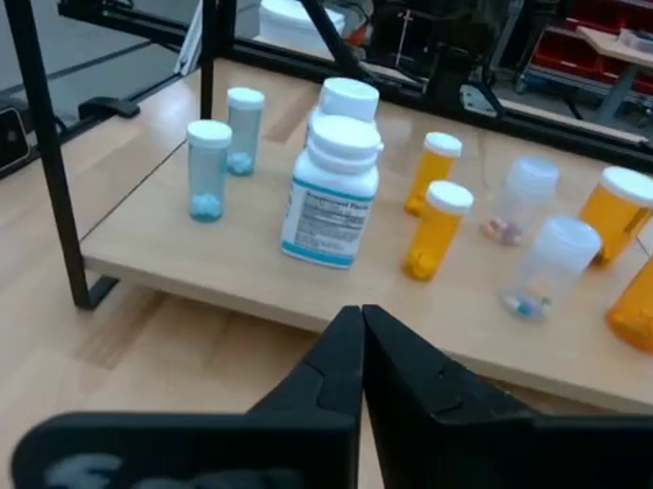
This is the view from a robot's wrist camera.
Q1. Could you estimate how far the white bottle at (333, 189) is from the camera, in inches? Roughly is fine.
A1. Seen from the camera, the white bottle at (333, 189) lies at a depth of 9in.

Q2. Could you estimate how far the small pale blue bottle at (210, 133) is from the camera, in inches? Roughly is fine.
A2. Seen from the camera, the small pale blue bottle at (210, 133) lies at a depth of 10in.

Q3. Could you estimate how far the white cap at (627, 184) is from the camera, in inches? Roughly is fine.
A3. Seen from the camera, the white cap at (627, 184) lies at a depth of 12in.

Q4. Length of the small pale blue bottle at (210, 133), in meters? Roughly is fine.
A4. The longest side of the small pale blue bottle at (210, 133) is approximately 0.07m.

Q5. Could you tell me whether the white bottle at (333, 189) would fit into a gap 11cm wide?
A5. yes

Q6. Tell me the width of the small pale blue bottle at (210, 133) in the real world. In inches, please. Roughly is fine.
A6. The small pale blue bottle at (210, 133) measures 1in across.

